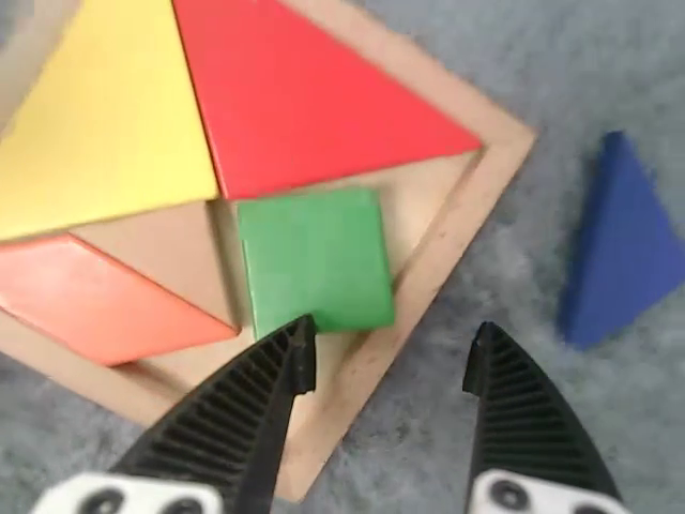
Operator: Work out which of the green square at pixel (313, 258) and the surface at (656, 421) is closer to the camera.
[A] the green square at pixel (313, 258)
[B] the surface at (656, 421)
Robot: [A] the green square at pixel (313, 258)
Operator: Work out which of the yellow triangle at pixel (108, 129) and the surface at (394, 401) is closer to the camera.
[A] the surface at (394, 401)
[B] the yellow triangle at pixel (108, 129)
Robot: [B] the yellow triangle at pixel (108, 129)
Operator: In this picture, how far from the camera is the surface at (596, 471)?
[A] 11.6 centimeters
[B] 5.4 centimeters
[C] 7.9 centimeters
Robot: [C] 7.9 centimeters
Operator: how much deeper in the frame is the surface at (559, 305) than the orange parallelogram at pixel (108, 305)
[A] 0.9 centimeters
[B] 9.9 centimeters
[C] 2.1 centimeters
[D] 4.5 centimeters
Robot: [C] 2.1 centimeters
